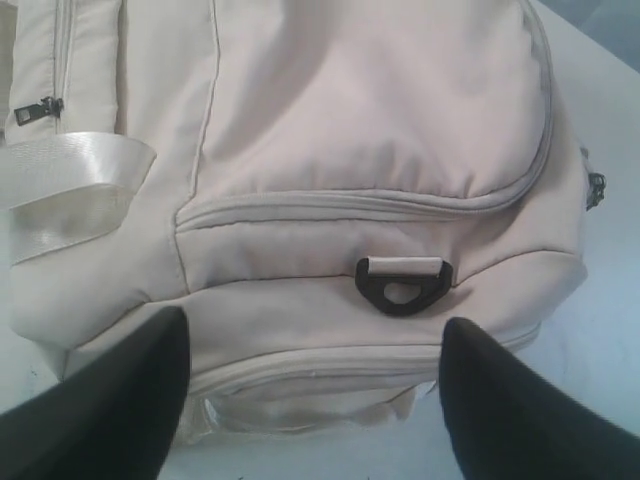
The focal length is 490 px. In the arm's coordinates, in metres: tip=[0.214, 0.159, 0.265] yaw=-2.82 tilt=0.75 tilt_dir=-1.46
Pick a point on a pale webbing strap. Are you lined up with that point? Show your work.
Pale webbing strap: pixel (70, 185)
Where the gripper would land if lowered vertically: (259, 380)
Offset right in the image ≈ -0.114 m
Offset up in the image ≈ 0.110 m
Image right, in the arm's axes = (cos(yaw), sin(yaw)) = (cos(-2.82), sin(-2.82)) = (-0.949, -0.316)
Image up, in the arm's axes = (-sin(yaw), cos(yaw)) = (0.316, -0.949)
Move = offset right · image right + offset up · image up = -0.114 · (-0.949, -0.316) + 0.110 · (0.316, -0.949) = (0.143, -0.068) m
Target = tip + move = (0.214, 0.159) + (0.143, -0.068) = (0.357, 0.091) m
Distance to move = √(0.143² + (-0.068)²) = 0.158 m
Lined up (within 0.02 m)? 0.158 ≥ 0.02, so no
